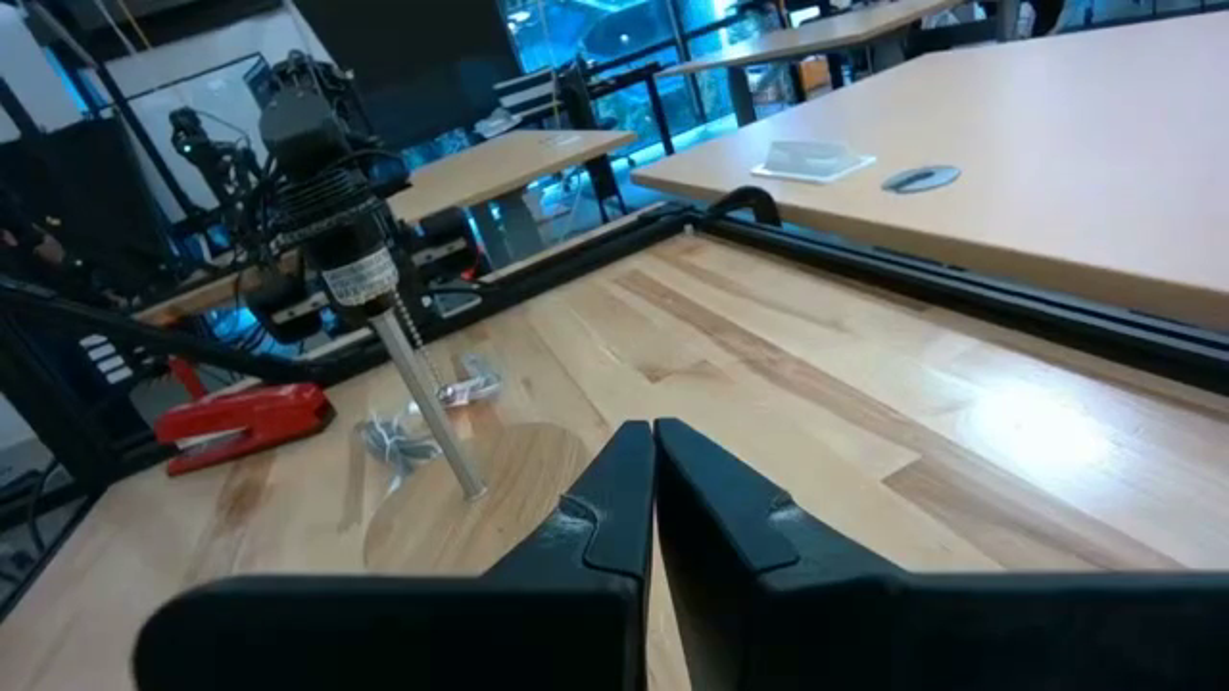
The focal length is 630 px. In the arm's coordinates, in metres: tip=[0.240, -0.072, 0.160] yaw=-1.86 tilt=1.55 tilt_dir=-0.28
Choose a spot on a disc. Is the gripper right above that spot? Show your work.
Disc: pixel (436, 534)
Spot straight below the gripper: below the image
Gap right in the image ~ -0.156 m
Gap up in the image ~ 0.182 m
Image right, in the arm's axes = (cos(yaw), sin(yaw)) = (cos(-1.86), sin(-1.86)) = (-0.285, -0.958)
Image up, in the arm's axes = (-sin(yaw), cos(yaw)) = (0.958, -0.285)
Move = gap right * image right + gap up * image up = -0.156 * (-0.285, -0.958) + 0.182 * (0.958, -0.285) = (0.219, 0.098) m
Target = tip + move = (0.240, -0.072) + (0.219, 0.098) = (0.459, 0.026) m
Distance to move = sqrt(0.219**2 + 0.098**2) = 0.240 m
Lined up (within 0.02 m)? 0.240 >= 0.02, so no
